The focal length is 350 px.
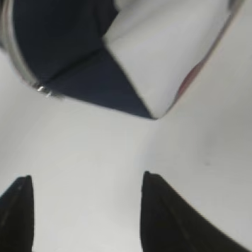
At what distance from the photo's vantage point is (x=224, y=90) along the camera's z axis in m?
0.309

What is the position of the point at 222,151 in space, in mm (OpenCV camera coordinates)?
(79, 21, 298)

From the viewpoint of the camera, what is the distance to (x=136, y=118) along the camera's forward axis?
12.41 inches

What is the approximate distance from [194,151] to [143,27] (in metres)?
0.126

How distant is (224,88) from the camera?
309 millimetres

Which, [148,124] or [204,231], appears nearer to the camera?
[204,231]

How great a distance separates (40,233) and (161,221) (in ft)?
0.787

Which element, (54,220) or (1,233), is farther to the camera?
(54,220)

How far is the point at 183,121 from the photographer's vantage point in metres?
0.308

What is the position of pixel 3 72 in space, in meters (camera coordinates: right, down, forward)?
(-0.126, -0.055, 0.346)

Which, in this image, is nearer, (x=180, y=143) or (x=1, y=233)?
(x=1, y=233)

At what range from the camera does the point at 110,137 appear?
1.034ft

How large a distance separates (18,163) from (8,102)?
0.062 metres

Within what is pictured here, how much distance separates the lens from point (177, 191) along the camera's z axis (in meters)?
0.296

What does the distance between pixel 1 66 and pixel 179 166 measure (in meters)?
0.203

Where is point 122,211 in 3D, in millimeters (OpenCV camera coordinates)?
(-3, 74, 299)

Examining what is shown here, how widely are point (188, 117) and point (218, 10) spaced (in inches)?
4.05

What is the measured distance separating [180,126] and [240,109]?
0.050 m

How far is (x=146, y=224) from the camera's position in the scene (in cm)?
11.0

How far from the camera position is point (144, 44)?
32.9cm

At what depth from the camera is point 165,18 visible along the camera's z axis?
331mm
